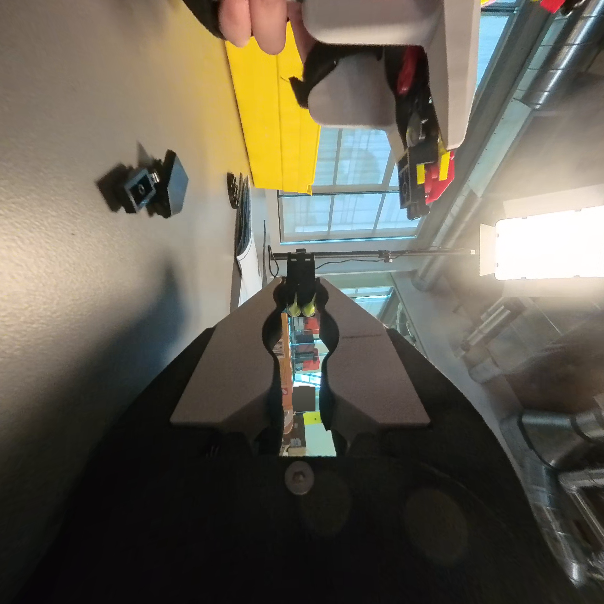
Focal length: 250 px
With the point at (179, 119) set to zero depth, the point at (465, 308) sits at one hundred twenty-six inches.
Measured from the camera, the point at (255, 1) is five inches away.
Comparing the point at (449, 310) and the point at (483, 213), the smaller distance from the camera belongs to the point at (483, 213).
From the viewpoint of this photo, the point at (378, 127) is five inches away.
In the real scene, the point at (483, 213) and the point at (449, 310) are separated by fifty-one inches, point to point.
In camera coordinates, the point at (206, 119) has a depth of seven inches.
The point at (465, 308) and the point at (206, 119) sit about one hundred fifty-two inches from each other.
